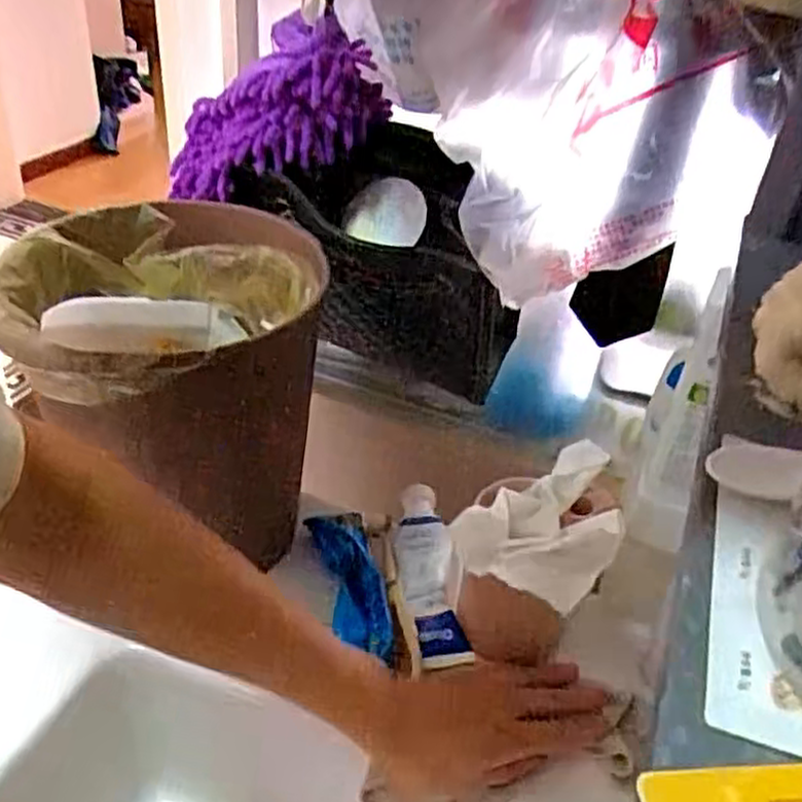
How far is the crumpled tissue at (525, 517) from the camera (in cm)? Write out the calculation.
Endpoints: (564, 447), (564, 617)
Physical size: about 11.2 cm
Size in the image = 617 - 447 = 170 px
Focal length: about 780 px
Distance = focal length * physical size / size in the image = 780 * 11.2 / 170 = 51.4 cm
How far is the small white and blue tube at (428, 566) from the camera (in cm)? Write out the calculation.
Endpoints: (408, 486), (445, 667)
Physical size: about 14.5 cm
Size in the image = sqrt((445 - 408)^2 + (667 - 486)^2) = 185 px
Distance = focal length * physical size / size in the image = 780 * 14.5 / 185 = 61.1 cm
